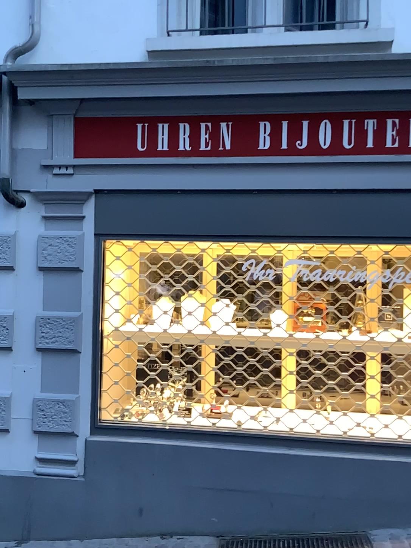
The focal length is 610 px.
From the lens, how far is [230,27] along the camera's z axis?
403 centimetres

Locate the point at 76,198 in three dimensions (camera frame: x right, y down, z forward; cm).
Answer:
(-86, -50, 402)

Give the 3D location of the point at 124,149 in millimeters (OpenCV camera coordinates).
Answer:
(-530, -815, 3958)

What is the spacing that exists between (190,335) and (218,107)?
1.50m

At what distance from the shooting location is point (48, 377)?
13.3 feet

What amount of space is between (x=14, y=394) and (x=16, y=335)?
0.40 m

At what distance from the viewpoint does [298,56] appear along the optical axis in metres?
3.67

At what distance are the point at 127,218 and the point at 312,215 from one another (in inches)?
47.5

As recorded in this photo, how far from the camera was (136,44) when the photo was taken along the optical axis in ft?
13.0

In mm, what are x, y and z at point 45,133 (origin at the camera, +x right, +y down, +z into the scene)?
(-1074, -945, 4007)

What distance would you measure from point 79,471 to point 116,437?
335mm

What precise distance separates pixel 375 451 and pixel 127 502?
160cm

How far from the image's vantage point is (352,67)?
3.61 m

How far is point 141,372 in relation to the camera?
4.15 meters

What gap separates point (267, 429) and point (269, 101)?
6.86ft

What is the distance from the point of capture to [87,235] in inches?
158

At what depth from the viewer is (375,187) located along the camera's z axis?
3.81 m

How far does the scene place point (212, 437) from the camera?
3.95 meters
